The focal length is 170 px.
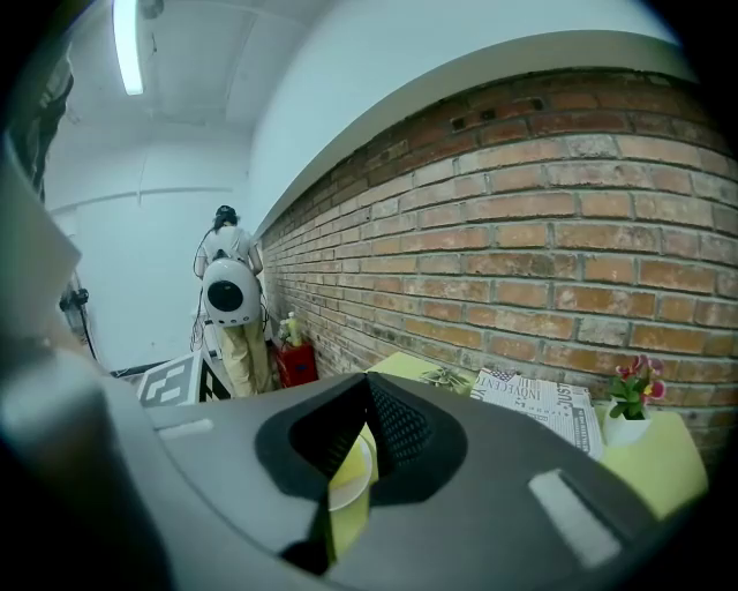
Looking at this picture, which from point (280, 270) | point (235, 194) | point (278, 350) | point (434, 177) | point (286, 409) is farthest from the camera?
point (235, 194)

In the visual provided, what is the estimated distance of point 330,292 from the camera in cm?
83.6

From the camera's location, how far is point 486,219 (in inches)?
12.74

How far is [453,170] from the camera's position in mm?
348

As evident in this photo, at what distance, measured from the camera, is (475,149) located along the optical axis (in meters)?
0.298

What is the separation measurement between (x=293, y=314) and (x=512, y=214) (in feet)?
3.780

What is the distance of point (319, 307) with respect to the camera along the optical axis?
36.95 inches

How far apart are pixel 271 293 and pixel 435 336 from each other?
1.891m

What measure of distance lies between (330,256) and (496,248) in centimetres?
65.7

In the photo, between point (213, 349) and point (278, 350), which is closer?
point (278, 350)

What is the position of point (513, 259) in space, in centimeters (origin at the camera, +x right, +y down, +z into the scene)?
(29.8, -6.6, 29.7)

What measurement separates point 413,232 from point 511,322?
0.333 meters

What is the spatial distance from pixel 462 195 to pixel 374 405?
443 millimetres

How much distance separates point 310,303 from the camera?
103.3cm

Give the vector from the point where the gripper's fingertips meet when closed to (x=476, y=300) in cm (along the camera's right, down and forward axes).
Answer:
(25.6, -3.1, 25.9)

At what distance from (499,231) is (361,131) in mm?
473

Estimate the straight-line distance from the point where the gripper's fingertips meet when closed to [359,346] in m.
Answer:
0.644

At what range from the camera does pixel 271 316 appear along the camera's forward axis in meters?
2.030

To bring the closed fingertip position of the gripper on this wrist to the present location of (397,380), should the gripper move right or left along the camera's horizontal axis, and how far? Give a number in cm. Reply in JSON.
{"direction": "right", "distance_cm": 2.4}

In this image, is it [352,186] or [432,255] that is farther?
[352,186]

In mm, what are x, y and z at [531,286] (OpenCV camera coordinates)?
(328, -8, 278)

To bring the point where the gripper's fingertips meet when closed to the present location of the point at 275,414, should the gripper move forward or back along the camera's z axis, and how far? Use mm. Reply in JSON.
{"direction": "back", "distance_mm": 47}

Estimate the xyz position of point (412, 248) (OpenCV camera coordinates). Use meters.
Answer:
(0.121, -0.119, 0.473)

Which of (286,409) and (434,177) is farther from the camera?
(434,177)

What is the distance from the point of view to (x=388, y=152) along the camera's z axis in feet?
1.539

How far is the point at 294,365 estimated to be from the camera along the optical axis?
3.472 ft

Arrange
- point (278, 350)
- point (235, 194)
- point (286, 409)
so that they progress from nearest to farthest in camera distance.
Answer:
point (286, 409)
point (278, 350)
point (235, 194)
